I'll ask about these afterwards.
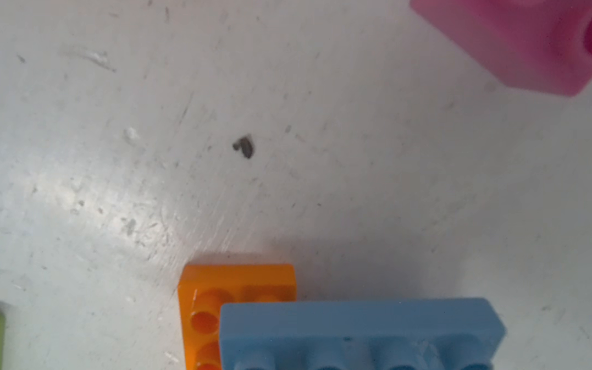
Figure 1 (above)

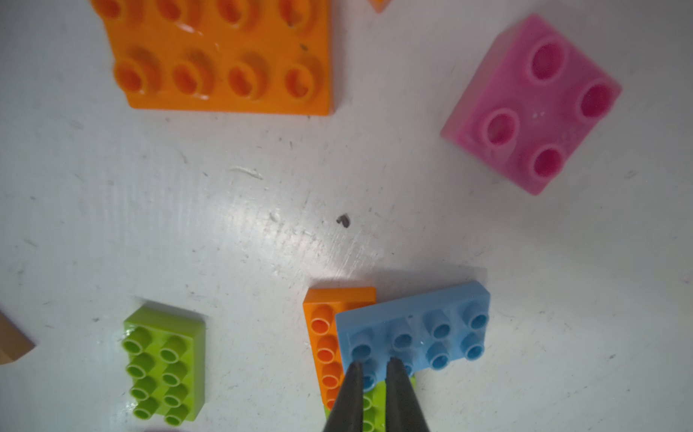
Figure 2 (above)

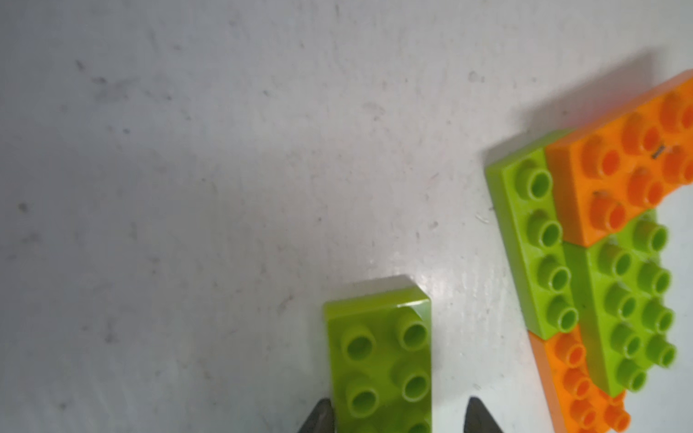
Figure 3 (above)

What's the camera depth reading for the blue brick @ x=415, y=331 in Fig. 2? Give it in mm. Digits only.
102
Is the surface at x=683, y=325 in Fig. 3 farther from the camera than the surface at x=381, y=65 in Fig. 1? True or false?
True.
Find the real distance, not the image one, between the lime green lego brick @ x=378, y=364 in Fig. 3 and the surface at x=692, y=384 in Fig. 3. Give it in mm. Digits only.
190
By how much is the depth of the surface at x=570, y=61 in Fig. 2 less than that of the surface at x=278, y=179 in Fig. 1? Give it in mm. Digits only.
31
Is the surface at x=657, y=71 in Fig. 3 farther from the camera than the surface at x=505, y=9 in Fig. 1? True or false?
True.
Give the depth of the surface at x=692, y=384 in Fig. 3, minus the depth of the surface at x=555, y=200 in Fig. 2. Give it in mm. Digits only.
40
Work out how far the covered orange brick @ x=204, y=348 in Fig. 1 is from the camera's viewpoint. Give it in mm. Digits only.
100
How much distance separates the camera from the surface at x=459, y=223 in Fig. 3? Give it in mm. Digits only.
95
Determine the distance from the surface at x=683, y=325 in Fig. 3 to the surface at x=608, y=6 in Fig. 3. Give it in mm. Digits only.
144
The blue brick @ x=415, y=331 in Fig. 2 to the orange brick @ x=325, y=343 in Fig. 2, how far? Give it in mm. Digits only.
40
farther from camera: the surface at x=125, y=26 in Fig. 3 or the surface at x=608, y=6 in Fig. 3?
surface at x=608, y=6 in Fig. 3
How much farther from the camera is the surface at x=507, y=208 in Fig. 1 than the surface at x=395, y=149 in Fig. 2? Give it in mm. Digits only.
21
